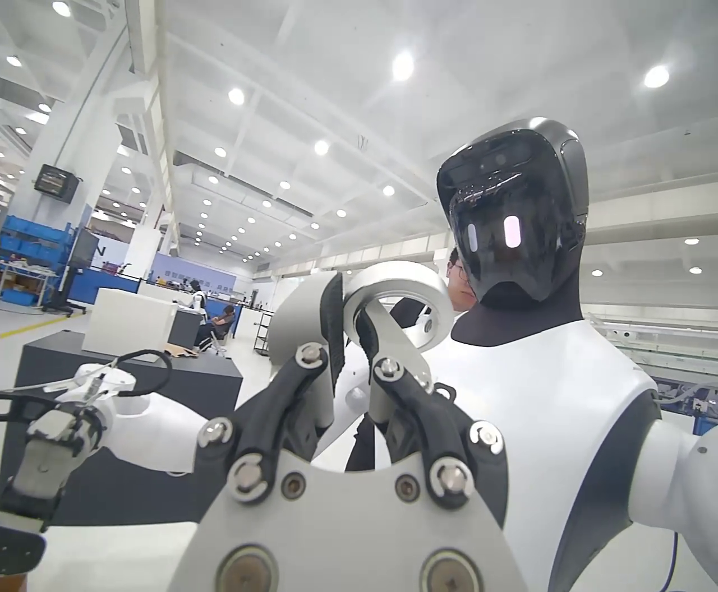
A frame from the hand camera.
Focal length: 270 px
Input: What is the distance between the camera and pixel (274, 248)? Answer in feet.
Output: 26.7
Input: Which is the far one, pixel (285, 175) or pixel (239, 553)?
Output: pixel (285, 175)
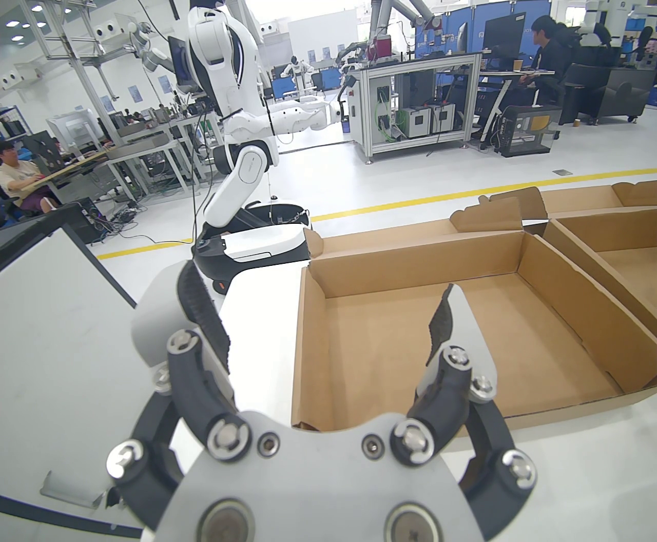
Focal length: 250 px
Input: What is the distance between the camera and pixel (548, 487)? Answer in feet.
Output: 0.6
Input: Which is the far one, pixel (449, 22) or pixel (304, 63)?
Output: pixel (304, 63)
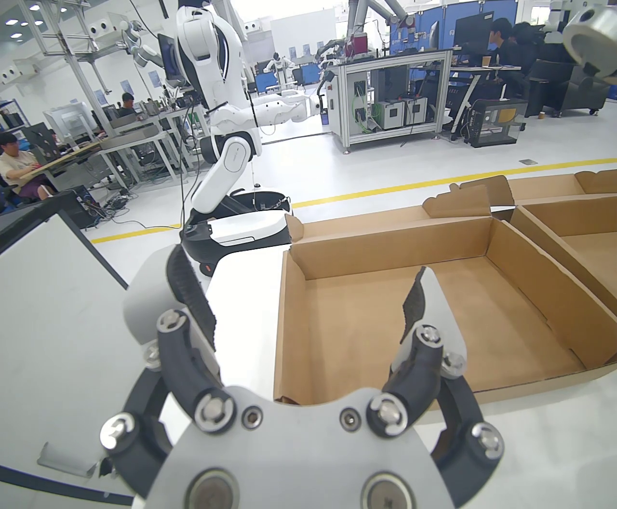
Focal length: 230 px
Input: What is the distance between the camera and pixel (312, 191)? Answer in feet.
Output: 7.1
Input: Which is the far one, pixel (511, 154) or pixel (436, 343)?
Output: pixel (511, 154)
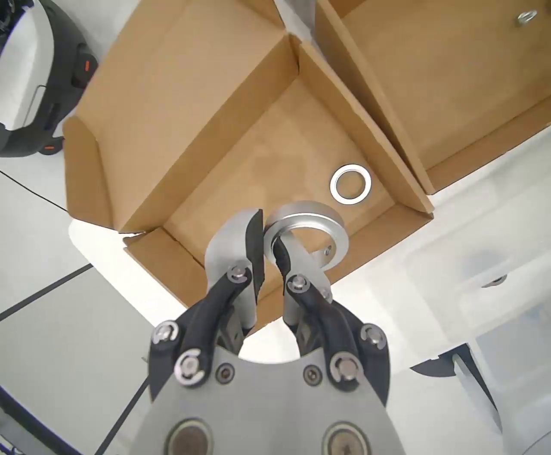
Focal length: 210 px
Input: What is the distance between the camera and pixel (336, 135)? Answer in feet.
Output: 0.8
